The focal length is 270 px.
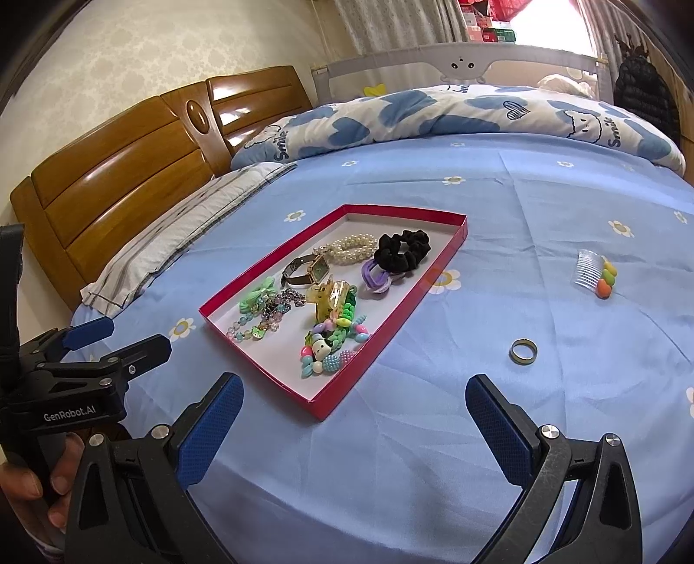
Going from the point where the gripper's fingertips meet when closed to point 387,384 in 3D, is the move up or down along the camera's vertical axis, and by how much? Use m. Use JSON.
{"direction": "down", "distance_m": 0.027}

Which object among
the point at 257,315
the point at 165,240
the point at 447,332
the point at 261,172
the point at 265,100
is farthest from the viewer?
the point at 265,100

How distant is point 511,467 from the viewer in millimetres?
63

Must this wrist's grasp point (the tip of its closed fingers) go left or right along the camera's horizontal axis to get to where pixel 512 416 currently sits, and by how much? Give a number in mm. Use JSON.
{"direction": "right", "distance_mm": 53}

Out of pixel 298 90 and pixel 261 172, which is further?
pixel 298 90

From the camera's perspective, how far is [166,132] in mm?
734

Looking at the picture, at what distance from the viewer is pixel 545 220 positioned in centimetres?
29.7

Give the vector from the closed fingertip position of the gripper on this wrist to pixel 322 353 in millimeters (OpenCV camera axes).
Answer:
(-26, 8, 79)

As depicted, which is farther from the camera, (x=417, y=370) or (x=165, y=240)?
(x=165, y=240)

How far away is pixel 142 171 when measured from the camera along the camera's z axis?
687 millimetres

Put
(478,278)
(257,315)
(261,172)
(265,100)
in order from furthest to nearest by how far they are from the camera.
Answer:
(265,100)
(261,172)
(257,315)
(478,278)

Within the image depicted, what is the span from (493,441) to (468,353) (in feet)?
0.397

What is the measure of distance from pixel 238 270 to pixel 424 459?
0.364 m

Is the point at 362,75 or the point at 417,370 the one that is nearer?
the point at 417,370

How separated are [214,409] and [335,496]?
0.338ft

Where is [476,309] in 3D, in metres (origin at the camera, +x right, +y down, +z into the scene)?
(0.112, 0.010, 0.224)

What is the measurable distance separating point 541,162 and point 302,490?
2.396ft

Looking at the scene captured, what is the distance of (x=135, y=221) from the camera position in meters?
0.709

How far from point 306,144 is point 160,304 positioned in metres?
0.766

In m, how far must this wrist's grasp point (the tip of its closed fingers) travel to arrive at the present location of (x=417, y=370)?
0.082

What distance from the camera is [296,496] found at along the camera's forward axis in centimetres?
13.4

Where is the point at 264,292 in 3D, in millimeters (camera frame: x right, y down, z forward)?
(-102, -7, 299)

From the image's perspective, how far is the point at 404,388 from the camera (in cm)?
18.3

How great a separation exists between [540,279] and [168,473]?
31.0 centimetres

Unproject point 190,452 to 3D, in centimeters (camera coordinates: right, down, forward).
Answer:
(-5.0, 4.8, 6.1)

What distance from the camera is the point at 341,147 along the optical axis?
852mm

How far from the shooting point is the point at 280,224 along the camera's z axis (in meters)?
0.491
